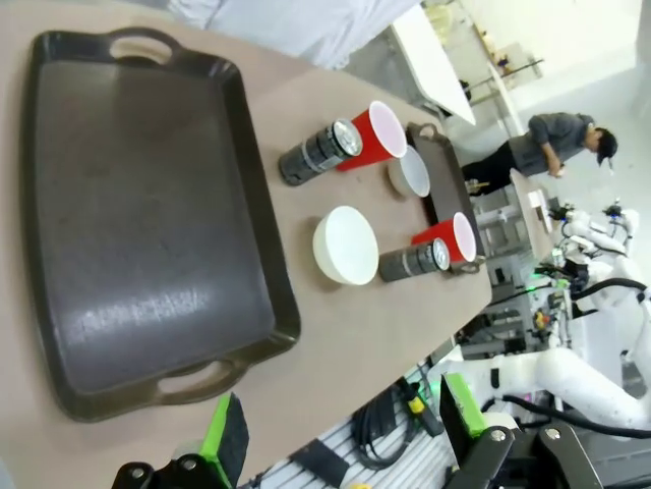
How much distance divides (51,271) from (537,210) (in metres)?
2.737

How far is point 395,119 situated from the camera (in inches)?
23.07

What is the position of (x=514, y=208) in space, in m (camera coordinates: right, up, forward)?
(1.392, 0.308, 2.468)

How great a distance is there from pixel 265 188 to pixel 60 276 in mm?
259

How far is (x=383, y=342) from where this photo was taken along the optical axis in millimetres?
592

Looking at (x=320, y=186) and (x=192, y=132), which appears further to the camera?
(x=320, y=186)

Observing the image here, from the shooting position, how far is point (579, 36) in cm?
337.4

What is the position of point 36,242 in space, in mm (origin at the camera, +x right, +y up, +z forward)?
(-247, 6, 247)

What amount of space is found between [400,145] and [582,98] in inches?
183.48

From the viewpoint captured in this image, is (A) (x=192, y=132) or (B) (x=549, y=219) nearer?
(A) (x=192, y=132)

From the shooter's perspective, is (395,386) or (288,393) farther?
(395,386)

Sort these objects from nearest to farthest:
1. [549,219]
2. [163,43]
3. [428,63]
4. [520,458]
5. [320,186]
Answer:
[520,458] < [163,43] < [320,186] < [428,63] < [549,219]

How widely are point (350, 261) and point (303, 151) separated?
6.30 inches

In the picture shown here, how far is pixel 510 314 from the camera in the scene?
262.1cm

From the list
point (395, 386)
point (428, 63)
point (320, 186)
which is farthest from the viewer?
point (428, 63)

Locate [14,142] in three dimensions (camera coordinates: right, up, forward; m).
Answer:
(-0.285, 0.099, 0.241)

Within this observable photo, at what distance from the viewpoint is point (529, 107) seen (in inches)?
159.86

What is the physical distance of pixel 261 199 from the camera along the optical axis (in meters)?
0.443

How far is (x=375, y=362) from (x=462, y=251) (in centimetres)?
27.4

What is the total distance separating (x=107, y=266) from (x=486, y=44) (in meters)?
5.279

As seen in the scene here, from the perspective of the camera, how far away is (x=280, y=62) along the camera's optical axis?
570 millimetres

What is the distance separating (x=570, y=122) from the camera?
1.945 meters

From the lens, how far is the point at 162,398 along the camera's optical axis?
28.6 cm
